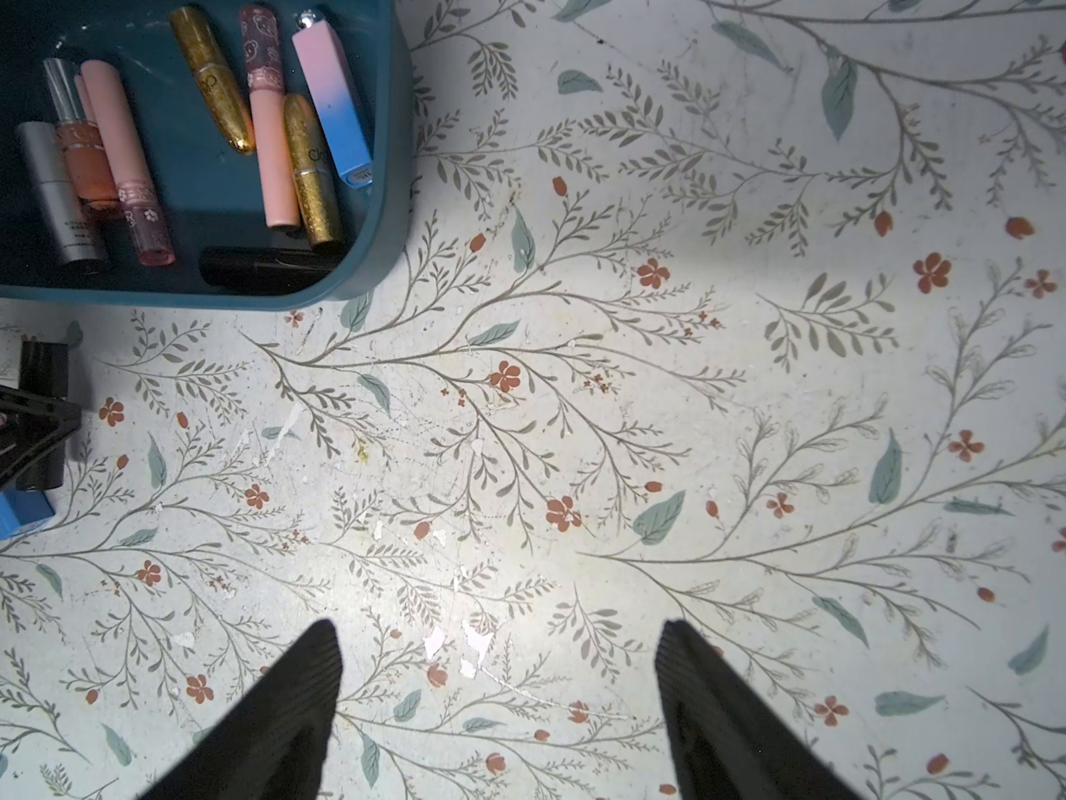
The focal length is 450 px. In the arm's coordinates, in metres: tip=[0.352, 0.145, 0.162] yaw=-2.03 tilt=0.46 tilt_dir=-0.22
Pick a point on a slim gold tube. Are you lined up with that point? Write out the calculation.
Slim gold tube: pixel (309, 151)
Where the gripper would land: (539, 486)
Offset right in the image ≈ -0.116 m
Offset up in the image ≈ 0.160 m
Image right, in the arm's axes = (cos(yaw), sin(yaw)) = (cos(-2.03), sin(-2.03)) = (-0.443, -0.896)
Image up, in the arm's axes = (-sin(yaw), cos(yaw)) = (0.896, -0.443)
Move = offset right × image right + offset up × image up = -0.116 × (-0.443, -0.896) + 0.160 × (0.896, -0.443) = (0.195, 0.033) m
Goal = tip + move = (0.352, 0.145) + (0.195, 0.033) = (0.547, 0.178) m
Length of the move = √(0.195² + 0.033²) = 0.198 m
Lined up (within 0.02 m)? 0.198 ≥ 0.02, so no
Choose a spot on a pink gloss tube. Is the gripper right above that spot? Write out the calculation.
Pink gloss tube: pixel (140, 207)
Where the gripper would land: (539, 486)
Offset right in the image ≈ -0.214 m
Offset up in the image ≈ 0.138 m
Image right, in the arm's axes = (cos(yaw), sin(yaw)) = (cos(-2.03), sin(-2.03)) = (-0.443, -0.896)
Image up, in the arm's axes = (-sin(yaw), cos(yaw)) = (0.896, -0.443)
Move = offset right × image right + offset up × image up = -0.214 × (-0.443, -0.896) + 0.138 × (0.896, -0.443) = (0.218, 0.131) m
Goal = tip + move = (0.352, 0.145) + (0.218, 0.131) = (0.570, 0.276) m
Length of the move = √(0.218² + 0.131²) = 0.254 m
Lined up (within 0.02 m)? 0.254 ≥ 0.02, so no
